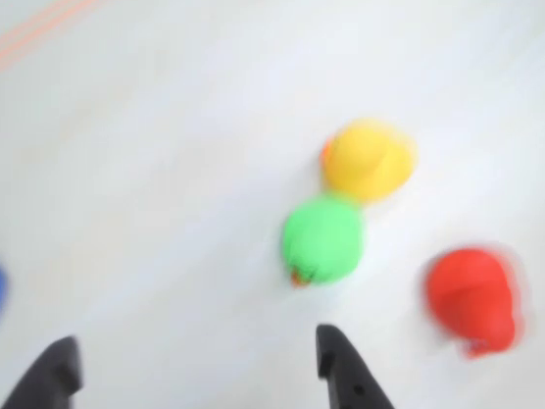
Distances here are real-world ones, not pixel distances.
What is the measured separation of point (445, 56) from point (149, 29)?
246 millimetres

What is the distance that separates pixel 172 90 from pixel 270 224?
142 millimetres

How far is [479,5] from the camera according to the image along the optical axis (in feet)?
0.99

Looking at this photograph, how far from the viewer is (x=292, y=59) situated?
11.63 inches

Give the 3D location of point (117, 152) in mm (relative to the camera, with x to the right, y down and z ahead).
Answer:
(-129, -43, 280)

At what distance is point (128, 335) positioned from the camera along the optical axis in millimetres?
232

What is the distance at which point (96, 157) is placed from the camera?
0.28 m

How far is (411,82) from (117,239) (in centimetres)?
26.3

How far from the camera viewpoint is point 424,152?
0.27 metres

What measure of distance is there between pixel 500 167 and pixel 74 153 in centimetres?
33.6

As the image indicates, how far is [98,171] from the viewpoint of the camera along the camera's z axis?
28.2cm

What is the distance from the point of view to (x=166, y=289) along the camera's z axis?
0.24 metres

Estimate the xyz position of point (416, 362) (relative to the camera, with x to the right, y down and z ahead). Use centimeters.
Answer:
(9.2, 10.1, 21.7)

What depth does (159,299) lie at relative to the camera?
24.2 centimetres

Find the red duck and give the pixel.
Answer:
[471, 298]
